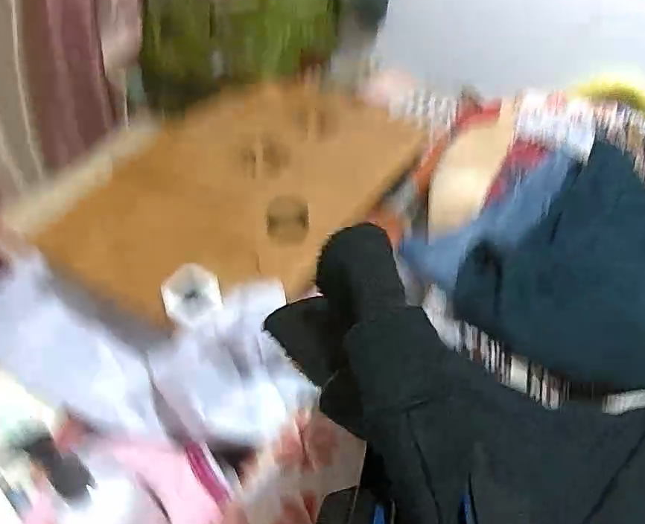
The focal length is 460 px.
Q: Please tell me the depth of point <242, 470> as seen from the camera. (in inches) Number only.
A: 12.5
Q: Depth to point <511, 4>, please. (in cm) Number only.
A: 121.8
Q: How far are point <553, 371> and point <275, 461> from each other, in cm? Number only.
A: 21.6
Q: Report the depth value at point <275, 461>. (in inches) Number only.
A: 9.6
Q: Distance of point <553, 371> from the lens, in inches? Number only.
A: 12.2
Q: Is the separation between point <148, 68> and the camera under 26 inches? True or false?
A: false
